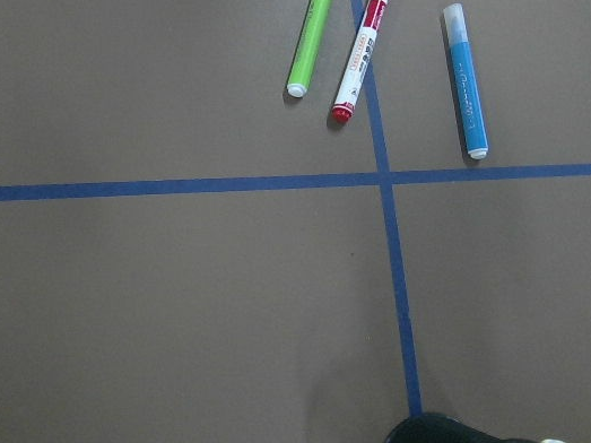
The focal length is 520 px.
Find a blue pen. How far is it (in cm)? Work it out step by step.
Location: (474, 127)
Endpoints: (451, 5), (479, 158)
Apparent size = sqrt((479 - 451)^2 + (158 - 5)^2) = 156 px
Real size: about 13.4 cm
Distance = focal length * real size / apparent size = 520 * 13.4 / 156 = 44.7 cm
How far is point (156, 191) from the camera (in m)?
0.370
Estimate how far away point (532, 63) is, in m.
0.460
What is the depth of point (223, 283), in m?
0.364
